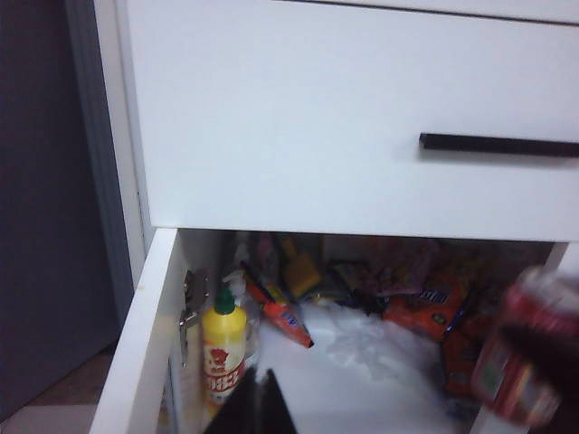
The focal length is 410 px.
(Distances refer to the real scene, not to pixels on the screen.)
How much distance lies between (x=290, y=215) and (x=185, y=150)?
0.110 metres

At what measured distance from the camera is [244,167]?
0.359m

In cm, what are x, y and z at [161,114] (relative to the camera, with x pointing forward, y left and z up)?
(33.4, 11.0, 8.4)

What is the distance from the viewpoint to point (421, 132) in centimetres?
34.9

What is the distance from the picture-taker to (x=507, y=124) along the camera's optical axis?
1.144ft

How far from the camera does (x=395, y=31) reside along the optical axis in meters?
0.311

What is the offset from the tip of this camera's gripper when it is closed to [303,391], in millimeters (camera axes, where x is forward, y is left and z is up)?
(653, -21, -278)

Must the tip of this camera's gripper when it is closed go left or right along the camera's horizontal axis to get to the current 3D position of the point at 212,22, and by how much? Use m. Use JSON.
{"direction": "left", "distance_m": 0.053}

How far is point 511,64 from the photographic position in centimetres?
32.6

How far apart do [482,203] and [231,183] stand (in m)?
0.234

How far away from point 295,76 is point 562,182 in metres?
0.261

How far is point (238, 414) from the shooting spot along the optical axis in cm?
8.0

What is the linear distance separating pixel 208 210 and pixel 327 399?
507mm

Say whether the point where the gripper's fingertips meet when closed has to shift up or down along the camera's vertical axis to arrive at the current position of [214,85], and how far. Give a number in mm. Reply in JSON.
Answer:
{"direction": "up", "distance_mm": 143}

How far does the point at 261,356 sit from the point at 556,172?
622 millimetres

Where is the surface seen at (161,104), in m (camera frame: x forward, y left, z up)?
(0.331, 0.109, 0.092)

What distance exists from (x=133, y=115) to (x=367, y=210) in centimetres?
21.9

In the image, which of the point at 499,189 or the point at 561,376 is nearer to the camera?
the point at 561,376

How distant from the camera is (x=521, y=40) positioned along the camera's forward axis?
12.47 inches

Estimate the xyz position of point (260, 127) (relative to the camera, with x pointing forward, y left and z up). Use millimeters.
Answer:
(343, 31, 76)

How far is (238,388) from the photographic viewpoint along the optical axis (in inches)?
3.45

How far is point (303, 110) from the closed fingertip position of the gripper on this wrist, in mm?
273

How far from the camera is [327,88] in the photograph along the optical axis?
0.329 m
